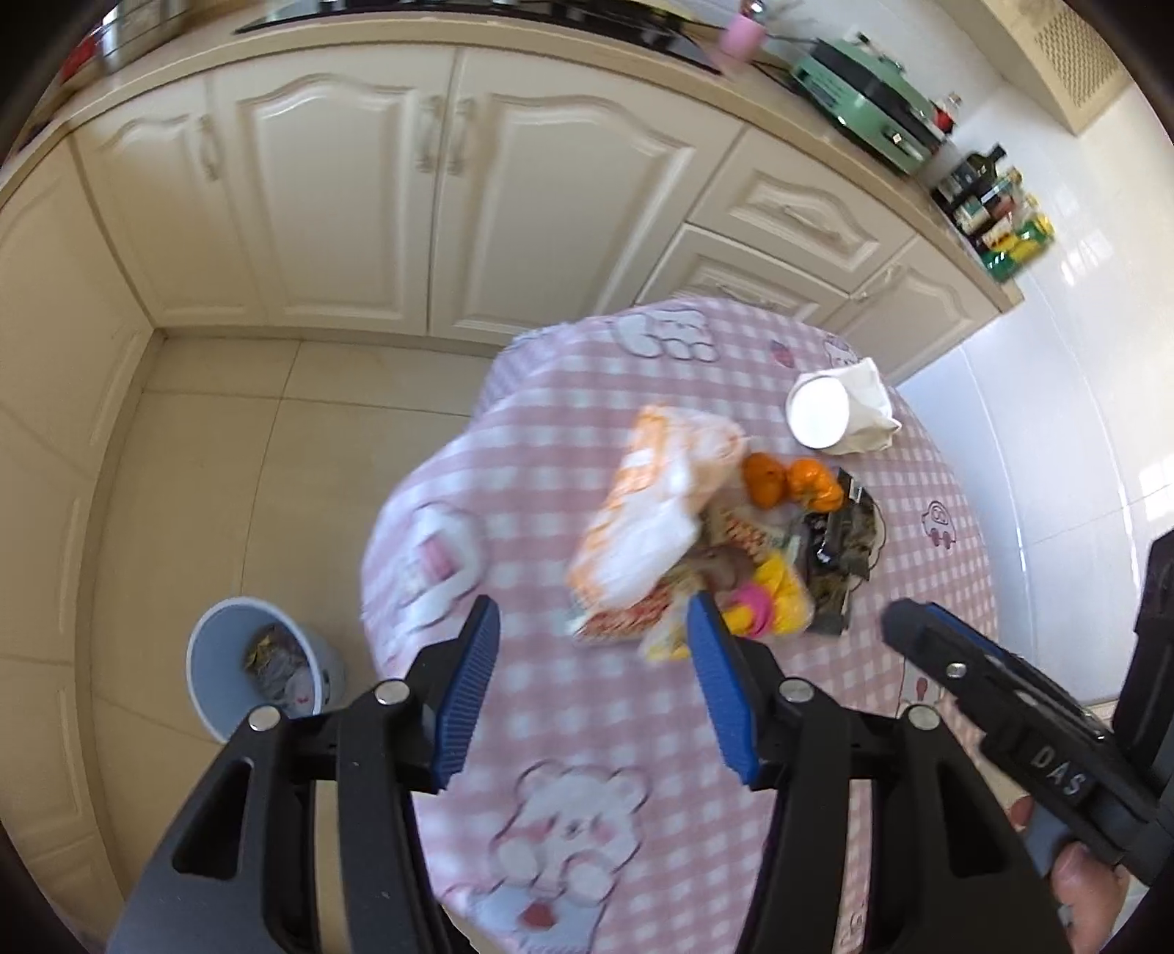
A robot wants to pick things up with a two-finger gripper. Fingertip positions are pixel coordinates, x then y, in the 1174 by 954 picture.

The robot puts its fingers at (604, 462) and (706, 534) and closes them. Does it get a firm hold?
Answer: Yes

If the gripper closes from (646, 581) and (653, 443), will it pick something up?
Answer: No

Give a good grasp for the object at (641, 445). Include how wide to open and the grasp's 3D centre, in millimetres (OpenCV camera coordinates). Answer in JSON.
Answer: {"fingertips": [[599, 466], [710, 534]], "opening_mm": 63, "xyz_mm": [31, 5, 210]}

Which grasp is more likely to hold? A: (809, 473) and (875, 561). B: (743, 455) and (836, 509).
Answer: B

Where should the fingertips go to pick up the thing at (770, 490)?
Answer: [[752, 439], [833, 531]]

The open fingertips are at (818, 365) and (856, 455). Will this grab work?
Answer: Yes

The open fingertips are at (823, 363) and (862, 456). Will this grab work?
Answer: Yes

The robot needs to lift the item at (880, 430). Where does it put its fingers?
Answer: [[824, 363], [862, 457]]

